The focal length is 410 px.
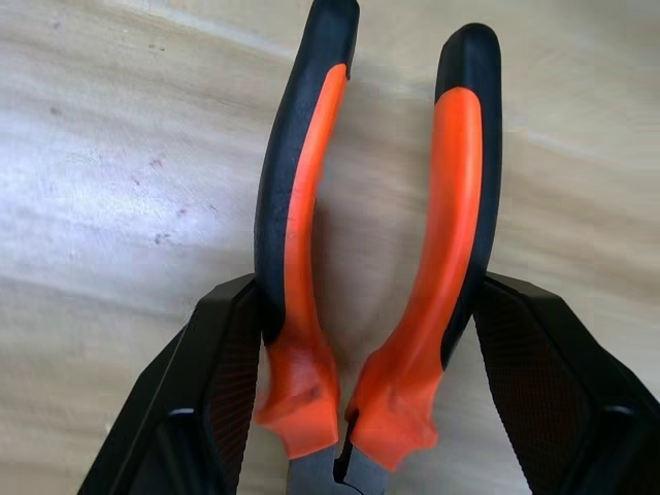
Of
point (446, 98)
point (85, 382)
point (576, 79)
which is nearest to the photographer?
point (446, 98)

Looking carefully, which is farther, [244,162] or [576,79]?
[576,79]

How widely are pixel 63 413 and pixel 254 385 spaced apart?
0.201 feet

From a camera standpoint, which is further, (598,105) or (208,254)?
(598,105)

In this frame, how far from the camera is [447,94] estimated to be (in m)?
0.087

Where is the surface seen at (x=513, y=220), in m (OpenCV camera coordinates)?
(0.063, -0.009, 0.136)

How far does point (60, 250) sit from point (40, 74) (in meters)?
0.050

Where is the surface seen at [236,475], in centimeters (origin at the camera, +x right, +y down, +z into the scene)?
(-1.6, 4.2, 7.3)

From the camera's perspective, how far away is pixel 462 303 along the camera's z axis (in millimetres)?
84

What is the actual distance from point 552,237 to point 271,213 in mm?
106

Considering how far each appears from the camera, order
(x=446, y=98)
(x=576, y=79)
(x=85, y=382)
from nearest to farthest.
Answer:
(x=446, y=98), (x=85, y=382), (x=576, y=79)

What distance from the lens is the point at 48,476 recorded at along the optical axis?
10.7 cm

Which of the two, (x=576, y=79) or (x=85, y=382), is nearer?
(x=85, y=382)

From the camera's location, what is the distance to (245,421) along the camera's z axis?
0.260ft

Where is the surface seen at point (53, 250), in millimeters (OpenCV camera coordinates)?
(-75, 1, 110)

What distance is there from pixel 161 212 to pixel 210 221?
1.4cm

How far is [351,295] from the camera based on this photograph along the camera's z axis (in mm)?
122

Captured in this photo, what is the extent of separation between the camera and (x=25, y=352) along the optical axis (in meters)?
0.107

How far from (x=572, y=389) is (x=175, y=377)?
0.061 meters

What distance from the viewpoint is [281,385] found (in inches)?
3.54

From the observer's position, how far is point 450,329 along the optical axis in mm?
84

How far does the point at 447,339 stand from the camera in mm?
85

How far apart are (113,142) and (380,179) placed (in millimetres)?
79
